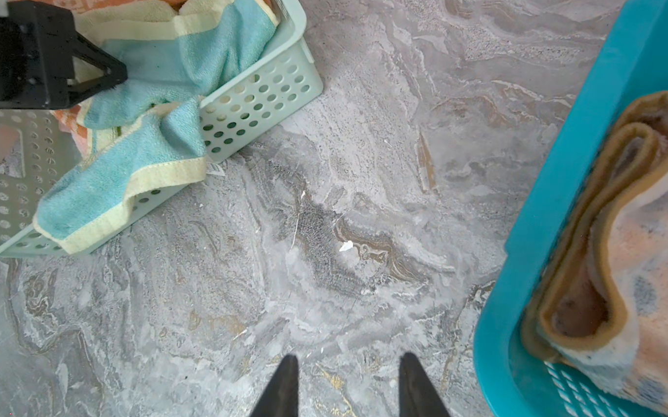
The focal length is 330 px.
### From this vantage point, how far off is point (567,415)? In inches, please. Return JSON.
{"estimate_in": 5.8}

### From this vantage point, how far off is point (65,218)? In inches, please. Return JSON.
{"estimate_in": 10.9}

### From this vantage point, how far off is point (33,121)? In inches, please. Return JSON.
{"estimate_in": 15.4}

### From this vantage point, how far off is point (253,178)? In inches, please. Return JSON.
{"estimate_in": 12.8}

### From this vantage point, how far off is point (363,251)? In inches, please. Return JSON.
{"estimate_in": 10.9}

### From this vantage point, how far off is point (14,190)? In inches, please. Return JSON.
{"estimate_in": 13.3}

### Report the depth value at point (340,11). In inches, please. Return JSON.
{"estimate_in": 13.3}

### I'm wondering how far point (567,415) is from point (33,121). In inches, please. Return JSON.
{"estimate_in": 21.5}

